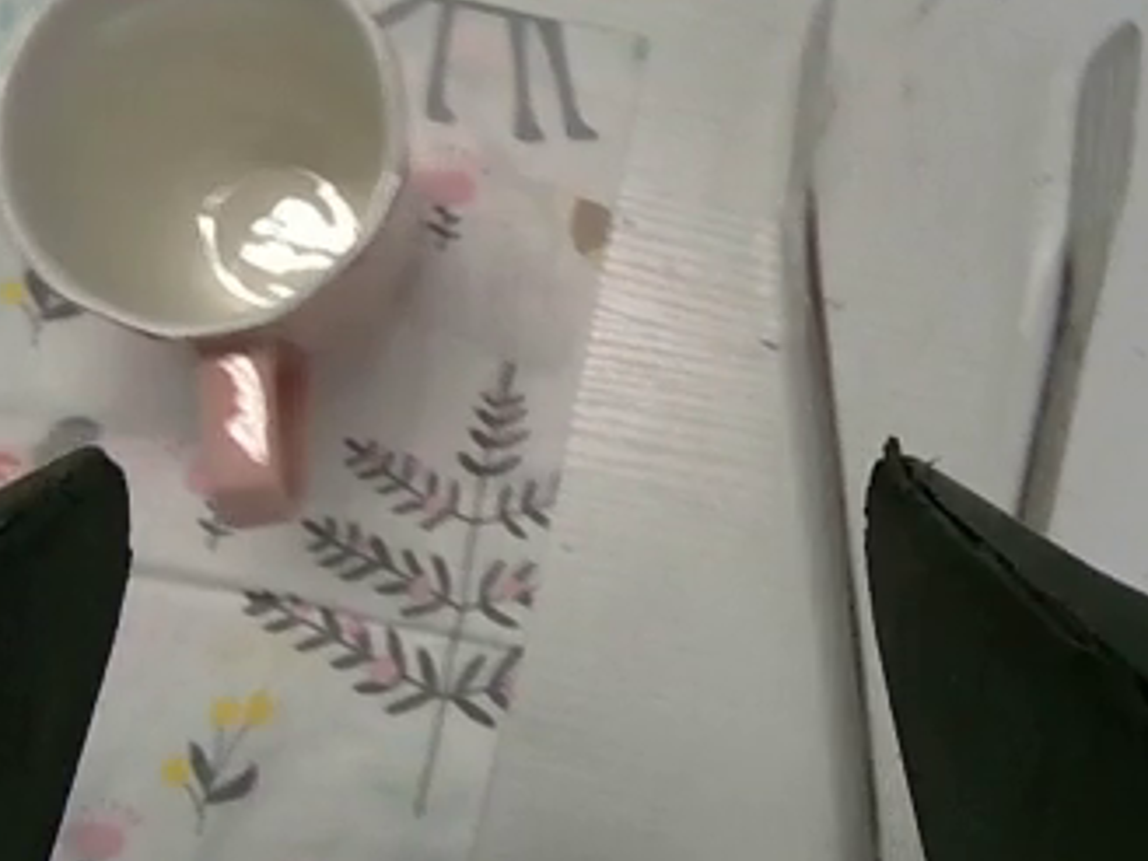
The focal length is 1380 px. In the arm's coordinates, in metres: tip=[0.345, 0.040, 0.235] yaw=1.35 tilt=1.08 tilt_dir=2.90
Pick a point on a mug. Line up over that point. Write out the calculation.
Mug: at (208, 99)
Going straight down, the gripper lands at: (508, 556)
Error right in the picture ≈ -0.062 m
Error up in the picture ≈ 0.090 m
Picture right, in the arm's axes = (cos(yaw), sin(yaw)) = (cos(1.35), sin(1.35)) = (0.219, 0.976)
Picture up, in the arm's axes = (-sin(yaw), cos(yaw)) = (-0.976, 0.219)
Move = error right × picture right + error up × picture up = -0.062 × (0.219, 0.976) + 0.090 × (-0.976, 0.219) = (-0.101, -0.041) m
Goal = tip + move = (0.345, 0.040) + (-0.101, -0.041) = (0.244, -0.001) m
Length of the move = √((-0.101)² + (-0.041)²) = 0.109 m
Already lined up (within 0.02 m)? 0.109 ≥ 0.02, so no
